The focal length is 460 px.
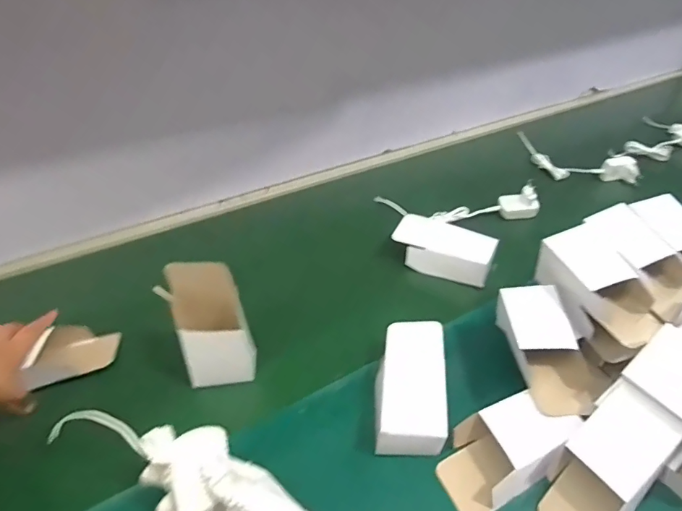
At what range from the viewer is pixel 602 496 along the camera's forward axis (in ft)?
1.27

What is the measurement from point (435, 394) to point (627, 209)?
33.4 cm

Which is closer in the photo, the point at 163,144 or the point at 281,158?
the point at 163,144

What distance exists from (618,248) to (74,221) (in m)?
0.74

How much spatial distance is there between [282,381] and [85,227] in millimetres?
404

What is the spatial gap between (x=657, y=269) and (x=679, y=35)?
1160 millimetres

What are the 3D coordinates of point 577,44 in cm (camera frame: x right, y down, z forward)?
(64.2, -57.2, 118.1)

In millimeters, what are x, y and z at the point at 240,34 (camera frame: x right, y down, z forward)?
(-137, -311, 678)

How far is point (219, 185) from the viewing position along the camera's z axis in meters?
0.80

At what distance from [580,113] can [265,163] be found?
49.05 inches

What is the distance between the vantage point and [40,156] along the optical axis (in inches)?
26.93

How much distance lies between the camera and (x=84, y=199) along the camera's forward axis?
72.7 centimetres

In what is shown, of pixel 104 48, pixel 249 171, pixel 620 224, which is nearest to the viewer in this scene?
pixel 620 224

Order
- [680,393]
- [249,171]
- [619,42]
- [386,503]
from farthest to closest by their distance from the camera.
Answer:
[619,42]
[249,171]
[386,503]
[680,393]

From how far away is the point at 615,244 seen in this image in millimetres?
487

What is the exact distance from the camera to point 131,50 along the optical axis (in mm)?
630

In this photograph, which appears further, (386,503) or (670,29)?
(670,29)

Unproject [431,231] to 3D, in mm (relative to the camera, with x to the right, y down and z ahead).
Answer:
(137, -35, 678)

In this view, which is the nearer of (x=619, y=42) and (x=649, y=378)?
(x=649, y=378)

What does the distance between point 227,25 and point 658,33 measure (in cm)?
126.3

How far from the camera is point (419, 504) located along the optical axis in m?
0.45

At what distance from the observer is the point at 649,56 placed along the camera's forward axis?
50.61 inches

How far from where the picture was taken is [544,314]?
48.2 cm
